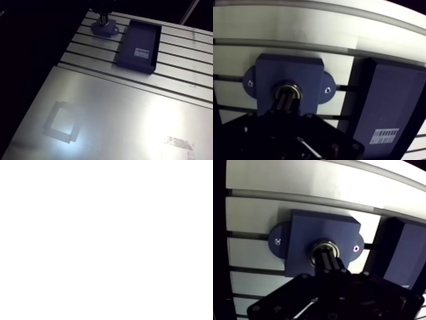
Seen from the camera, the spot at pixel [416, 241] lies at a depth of 239 millimetres.
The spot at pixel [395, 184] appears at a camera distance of 197 millimetres.
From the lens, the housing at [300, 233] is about 172 millimetres away.
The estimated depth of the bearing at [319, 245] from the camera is 177 millimetres.
